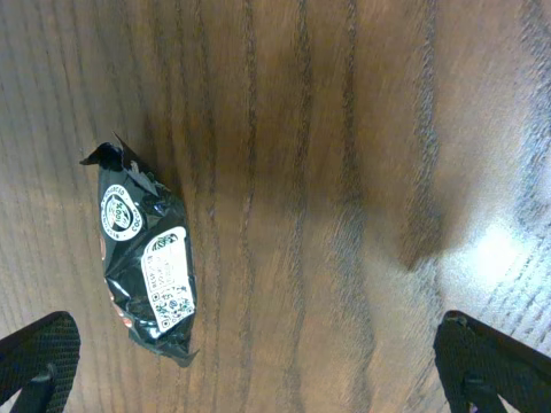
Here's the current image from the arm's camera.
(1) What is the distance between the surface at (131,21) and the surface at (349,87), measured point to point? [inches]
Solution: 2.4
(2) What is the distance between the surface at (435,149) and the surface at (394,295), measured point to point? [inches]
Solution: 1.9
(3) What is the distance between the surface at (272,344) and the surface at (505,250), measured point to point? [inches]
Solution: 3.2
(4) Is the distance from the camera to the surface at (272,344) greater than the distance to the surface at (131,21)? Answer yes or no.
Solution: Yes
